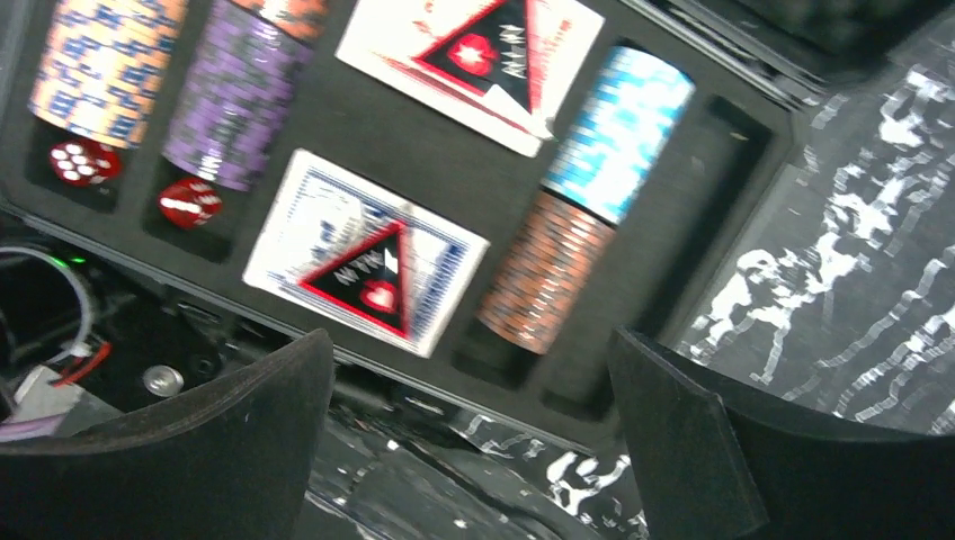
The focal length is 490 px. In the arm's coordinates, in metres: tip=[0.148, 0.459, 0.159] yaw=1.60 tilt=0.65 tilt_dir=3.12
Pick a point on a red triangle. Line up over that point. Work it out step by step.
Red triangle: pixel (359, 281)
Spot straight below the gripper: (464, 277)
Error right in the picture ≈ -0.048 m
Error up in the picture ≈ -0.001 m
Picture right, in the arm's axes = (cos(yaw), sin(yaw)) = (cos(1.60), sin(1.60)) = (-0.029, 1.000)
Picture up, in the arm's axes = (-sin(yaw), cos(yaw)) = (-1.000, -0.029)
Move = error right * picture right + error up * picture up = -0.048 * (-0.029, 1.000) + (-0.001) * (-1.000, -0.029) = (0.002, -0.048) m
New position = tip + move = (0.148, 0.459) + (0.002, -0.048) = (0.150, 0.411) m
Distance to move = sqrt(0.002^2 + (-0.048)^2) = 0.048 m
Lined up to begin with (within 0.02 m)? 0.048 >= 0.02, so no
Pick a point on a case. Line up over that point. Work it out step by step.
Case: pixel (760, 68)
Spot straight below the gripper: (464, 277)
Error right in the picture ≈ 0.136 m
Error up in the picture ≈ 0.095 m
Picture right, in the arm's axes = (cos(yaw), sin(yaw)) = (cos(1.60), sin(1.60)) = (-0.029, 1.000)
Picture up, in the arm's axes = (-sin(yaw), cos(yaw)) = (-1.000, -0.029)
Move = error right * picture right + error up * picture up = 0.136 * (-0.029, 1.000) + 0.095 * (-1.000, -0.029) = (-0.099, 0.133) m
New position = tip + move = (0.148, 0.459) + (-0.099, 0.133) = (0.049, 0.592) m
Distance to move = sqrt((-0.099)^2 + 0.133^2) = 0.166 m
Lined up to begin with (within 0.02 m)? 0.166 >= 0.02, so no
